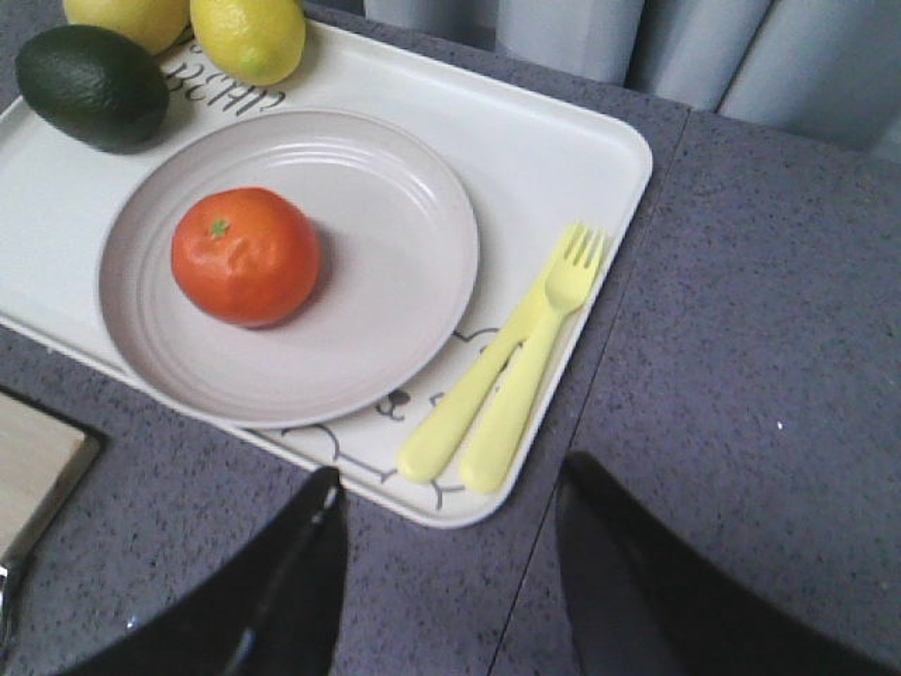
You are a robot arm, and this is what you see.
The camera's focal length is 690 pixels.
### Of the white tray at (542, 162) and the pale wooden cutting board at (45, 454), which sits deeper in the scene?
white tray

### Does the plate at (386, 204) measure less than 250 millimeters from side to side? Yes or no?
yes

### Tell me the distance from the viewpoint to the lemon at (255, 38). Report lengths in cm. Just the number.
40.5

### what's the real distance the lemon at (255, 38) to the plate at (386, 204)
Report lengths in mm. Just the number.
122

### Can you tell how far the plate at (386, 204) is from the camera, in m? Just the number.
0.406

